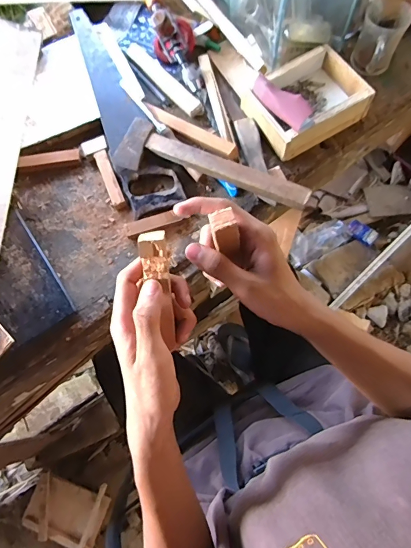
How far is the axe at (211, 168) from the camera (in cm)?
58.7
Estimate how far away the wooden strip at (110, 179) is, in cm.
61.7
